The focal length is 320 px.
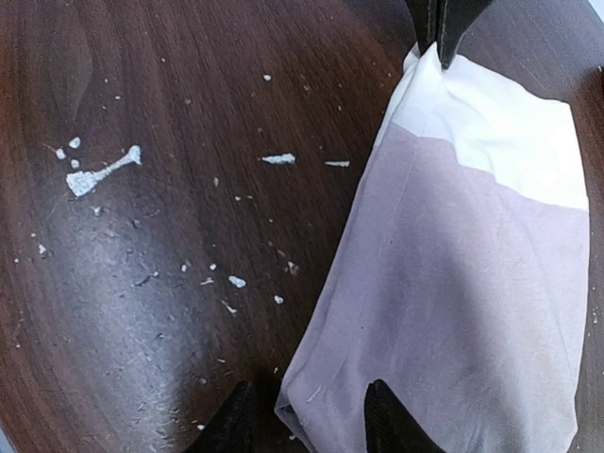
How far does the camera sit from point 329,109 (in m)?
0.124

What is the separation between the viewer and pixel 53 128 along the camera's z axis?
98 mm

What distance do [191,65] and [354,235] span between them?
3.71 inches

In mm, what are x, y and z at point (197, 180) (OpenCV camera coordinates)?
(-38, -15, 108)

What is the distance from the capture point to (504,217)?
0.134 metres

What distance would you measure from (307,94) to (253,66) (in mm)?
25

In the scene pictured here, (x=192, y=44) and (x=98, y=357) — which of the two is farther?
(x=192, y=44)

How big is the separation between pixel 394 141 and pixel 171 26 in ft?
0.362

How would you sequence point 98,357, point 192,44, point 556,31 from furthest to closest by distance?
1. point 556,31
2. point 192,44
3. point 98,357

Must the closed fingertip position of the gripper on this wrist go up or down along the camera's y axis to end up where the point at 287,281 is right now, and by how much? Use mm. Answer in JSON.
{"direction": "up", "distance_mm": 35}

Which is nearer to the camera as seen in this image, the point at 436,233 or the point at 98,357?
the point at 98,357

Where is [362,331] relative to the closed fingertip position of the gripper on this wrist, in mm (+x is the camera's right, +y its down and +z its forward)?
(19, -15, 23)

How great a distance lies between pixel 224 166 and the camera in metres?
0.111

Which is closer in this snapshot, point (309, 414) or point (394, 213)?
point (309, 414)

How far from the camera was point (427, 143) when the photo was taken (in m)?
0.130

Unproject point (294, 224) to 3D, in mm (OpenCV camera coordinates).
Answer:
(-4, 0, 114)

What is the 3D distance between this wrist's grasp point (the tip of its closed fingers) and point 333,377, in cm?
1.8

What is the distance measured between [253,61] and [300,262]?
0.083 meters

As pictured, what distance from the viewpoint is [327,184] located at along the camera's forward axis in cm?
11.9

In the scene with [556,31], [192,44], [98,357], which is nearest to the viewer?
[98,357]

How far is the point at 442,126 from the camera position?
13.2 cm

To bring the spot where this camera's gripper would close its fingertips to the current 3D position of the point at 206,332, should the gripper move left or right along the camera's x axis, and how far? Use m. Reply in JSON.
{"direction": "left", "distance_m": 0.036}

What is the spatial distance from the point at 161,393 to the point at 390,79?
0.520 ft

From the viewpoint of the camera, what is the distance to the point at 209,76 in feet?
0.378

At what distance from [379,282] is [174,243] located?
0.252 feet

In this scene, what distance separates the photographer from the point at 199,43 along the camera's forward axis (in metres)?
0.116

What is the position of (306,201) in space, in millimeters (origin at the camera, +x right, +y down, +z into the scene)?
(0, -8, 116)
